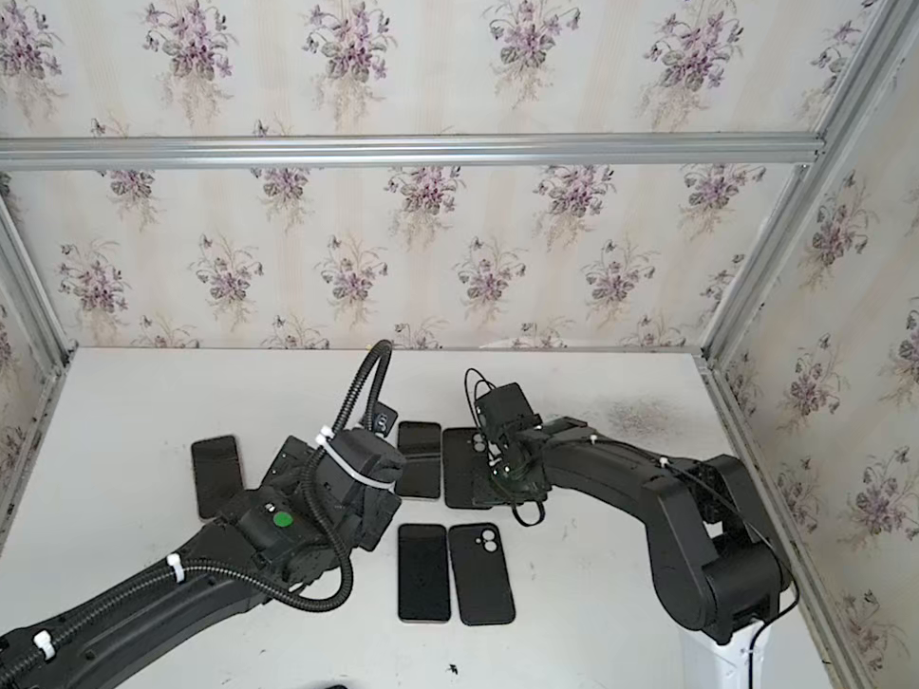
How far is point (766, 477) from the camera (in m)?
1.137
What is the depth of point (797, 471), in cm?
108.7
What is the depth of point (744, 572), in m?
0.561
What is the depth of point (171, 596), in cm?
48.3
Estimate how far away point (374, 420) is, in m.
0.681
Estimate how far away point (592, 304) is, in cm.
123.8
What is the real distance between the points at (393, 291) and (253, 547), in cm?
75.9
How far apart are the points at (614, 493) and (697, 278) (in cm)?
70.2
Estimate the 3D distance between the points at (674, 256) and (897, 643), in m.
0.644
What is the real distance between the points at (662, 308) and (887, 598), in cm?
56.8
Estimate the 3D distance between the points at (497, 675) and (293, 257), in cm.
71.9
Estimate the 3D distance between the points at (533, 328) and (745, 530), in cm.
74.0
